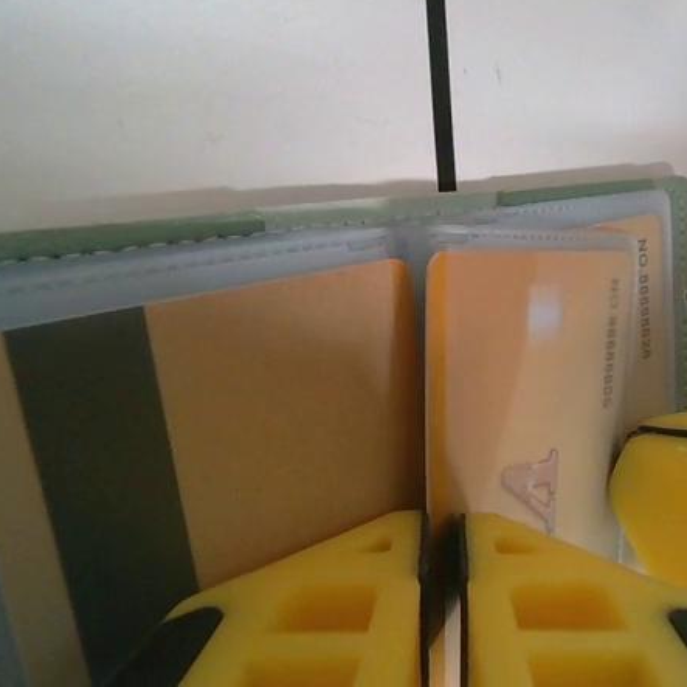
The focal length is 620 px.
**Hey, is the tan plastic credit card at 526,326 within 0.083 metres of your fingertips right now?**
yes

